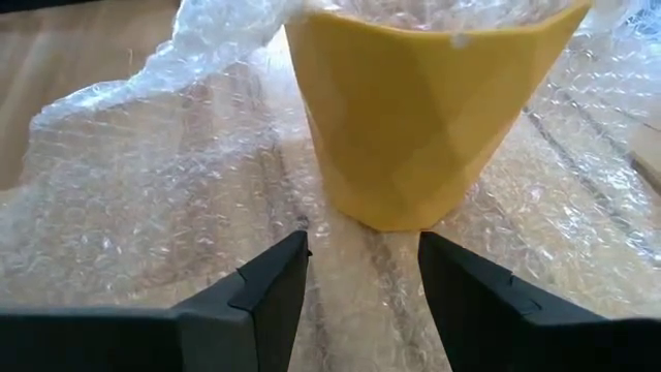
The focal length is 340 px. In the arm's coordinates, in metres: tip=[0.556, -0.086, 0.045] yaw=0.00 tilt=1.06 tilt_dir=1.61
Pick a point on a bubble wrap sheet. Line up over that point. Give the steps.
Bubble wrap sheet: at (135, 207)
Where the gripper would land: (364, 292)
Error right in the image ≈ -0.110 m
Error up in the image ≈ 0.044 m
Image right, in the arm's axes = (cos(yaw), sin(yaw)) = (cos(0.00), sin(0.00)) = (1.000, 0.000)
Image up, in the arm's axes = (-sin(yaw), cos(yaw)) = (0.000, 1.000)
Move = error right * image right + error up * image up = -0.110 * (1.000, 0.000) + 0.044 * (0.000, 1.000) = (-0.110, 0.044) m
New position = tip + move = (0.556, -0.086) + (-0.110, 0.044) = (0.446, -0.042) m
Distance to move = sqrt((-0.110)^2 + 0.044^2) = 0.118 m
Lined up before moving (within 0.02 m)? 0.118 >= 0.02, so no
